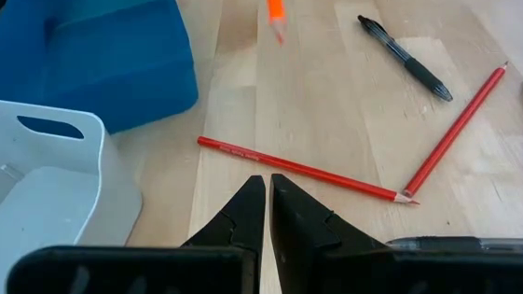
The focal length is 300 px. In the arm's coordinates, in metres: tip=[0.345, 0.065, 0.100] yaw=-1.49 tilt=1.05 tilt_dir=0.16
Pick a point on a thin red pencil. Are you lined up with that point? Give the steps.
Thin red pencil: pixel (343, 182)
Where the gripper would land, going straight down: (280, 275)
Offset right in the image ≈ 0.052 m
Offset up in the image ≈ 0.061 m
Image right, in the arm's axes = (cos(yaw), sin(yaw)) = (cos(-1.49), sin(-1.49)) = (0.081, -0.997)
Image up, in the arm's axes = (-sin(yaw), cos(yaw)) = (0.997, 0.081)
Move = offset right × image right + offset up × image up = 0.052 × (0.081, -0.997) + 0.061 × (0.997, 0.081) = (0.065, -0.047) m
Target = tip + move = (0.345, 0.065) + (0.065, -0.047) = (0.410, 0.018) m
Length of the move = √(0.065² + (-0.047)²) = 0.080 m
Lined up (within 0.02 m)? 0.080 ≥ 0.02, so no
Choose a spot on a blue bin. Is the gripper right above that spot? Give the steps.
Blue bin: pixel (89, 53)
Where the gripper would land, going straight down: (280, 275)
Offset right in the image ≈ -0.213 m
Offset up in the image ≈ 0.262 m
Image right, in the arm's axes = (cos(yaw), sin(yaw)) = (cos(-1.49), sin(-1.49)) = (0.081, -0.997)
Image up, in the arm's axes = (-sin(yaw), cos(yaw)) = (0.997, 0.081)
Move = offset right × image right + offset up × image up = -0.213 × (0.081, -0.997) + 0.262 × (0.997, 0.081) = (0.244, 0.234) m
Target = tip + move = (0.345, 0.065) + (0.244, 0.234) = (0.589, 0.299) m
Length of the move = √(0.244² + 0.234²) = 0.338 m
Lined up (within 0.02 m)? 0.338 ≥ 0.02, so no
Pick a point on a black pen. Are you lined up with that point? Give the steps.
Black pen: pixel (419, 72)
Where the gripper would land, going straight down: (280, 275)
Offset right in the image ≈ 0.142 m
Offset up in the image ≈ 0.164 m
Image right, in the arm's axes = (cos(yaw), sin(yaw)) = (cos(-1.49), sin(-1.49)) = (0.081, -0.997)
Image up, in the arm's axes = (-sin(yaw), cos(yaw)) = (0.997, 0.081)
Move = offset right × image right + offset up × image up = 0.142 × (0.081, -0.997) + 0.164 × (0.997, 0.081) = (0.175, -0.128) m
Target = tip + move = (0.345, 0.065) + (0.175, -0.128) = (0.520, -0.063) m
Length of the move = √(0.175² + (-0.128)²) = 0.217 m
Lined up (within 0.02 m)? 0.217 ≥ 0.02, so no
